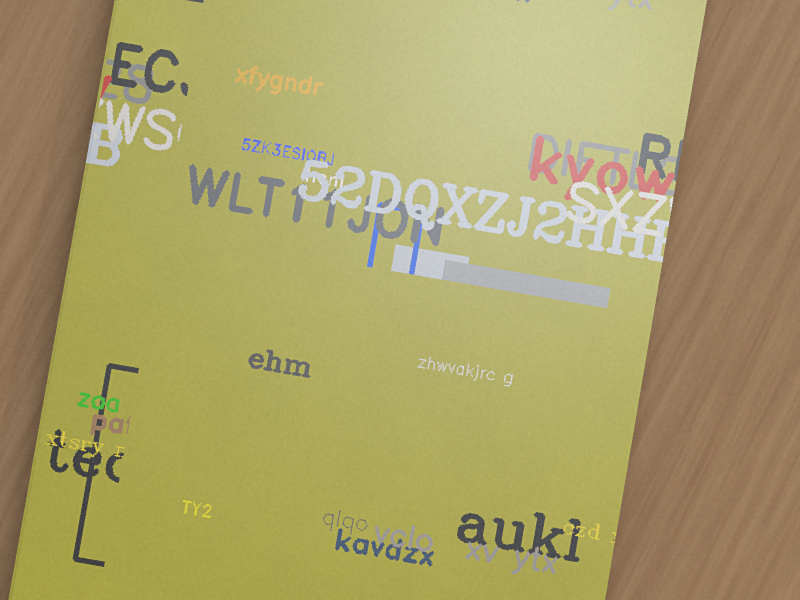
distance camera point (533, 52)
Approximately 65.8 cm
I want to know how far point (322, 351) is from the camera.
Approximately 65.6 cm
How far does the camera sit from point (441, 0)?
Approximately 65.9 cm
